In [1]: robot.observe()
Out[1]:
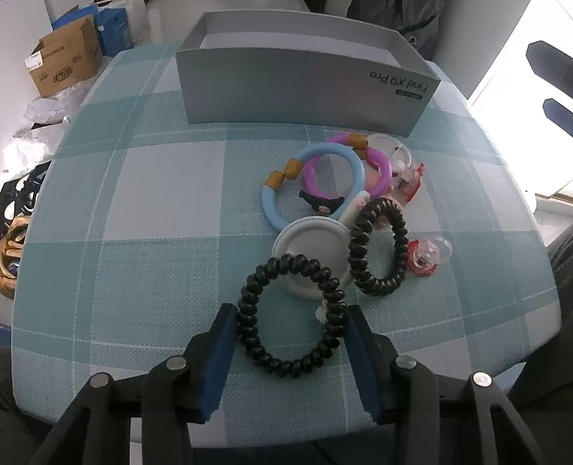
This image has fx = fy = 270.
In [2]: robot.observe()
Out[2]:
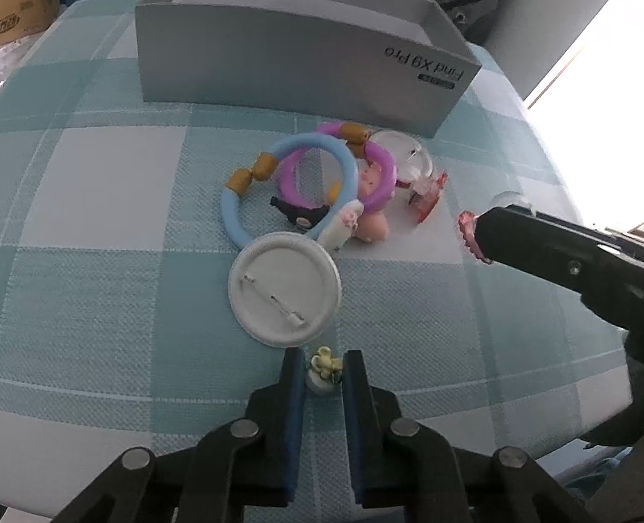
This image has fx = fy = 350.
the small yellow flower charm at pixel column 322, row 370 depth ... 12.3 cm.
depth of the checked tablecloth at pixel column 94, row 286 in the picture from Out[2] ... 12.0 cm.
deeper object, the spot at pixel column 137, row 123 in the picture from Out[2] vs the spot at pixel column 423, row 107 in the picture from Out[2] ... The spot at pixel column 423, row 107 in the picture from Out[2].
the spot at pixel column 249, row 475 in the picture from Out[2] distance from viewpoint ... 6.6 cm.
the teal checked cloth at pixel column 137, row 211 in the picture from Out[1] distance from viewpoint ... 14.6 cm.
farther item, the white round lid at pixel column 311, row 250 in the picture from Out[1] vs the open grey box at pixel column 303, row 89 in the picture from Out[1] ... The open grey box.
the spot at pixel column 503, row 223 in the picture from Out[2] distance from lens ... 10.8 cm.
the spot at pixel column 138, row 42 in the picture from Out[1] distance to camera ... 102.1 cm.
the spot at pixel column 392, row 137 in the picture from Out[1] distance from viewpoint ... 19.4 cm.
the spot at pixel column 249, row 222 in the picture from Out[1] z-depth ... 15.1 cm.
